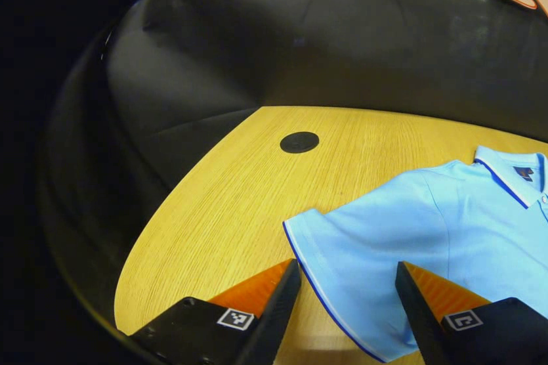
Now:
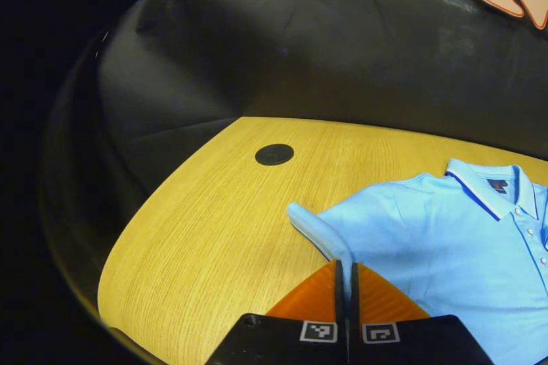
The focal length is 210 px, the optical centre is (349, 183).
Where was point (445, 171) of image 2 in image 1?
[474, 158]
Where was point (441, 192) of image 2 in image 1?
[471, 179]
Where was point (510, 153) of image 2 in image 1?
[532, 141]
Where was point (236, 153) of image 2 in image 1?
[260, 142]
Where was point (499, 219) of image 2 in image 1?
[527, 207]
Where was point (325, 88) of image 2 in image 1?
[347, 76]
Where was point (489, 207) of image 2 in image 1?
[517, 195]
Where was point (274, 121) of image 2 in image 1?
[296, 109]
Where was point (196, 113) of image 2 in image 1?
[215, 106]
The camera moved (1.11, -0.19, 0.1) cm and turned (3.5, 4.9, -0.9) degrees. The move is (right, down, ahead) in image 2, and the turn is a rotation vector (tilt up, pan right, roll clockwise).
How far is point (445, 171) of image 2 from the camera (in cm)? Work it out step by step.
Match in image 1: (474, 158)
Lens distortion: too large to triangulate
Depth ~ 25.3 cm
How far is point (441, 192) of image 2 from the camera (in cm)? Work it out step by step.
Match in image 1: (471, 179)
Lens distortion: too large to triangulate
Depth ~ 22.0 cm
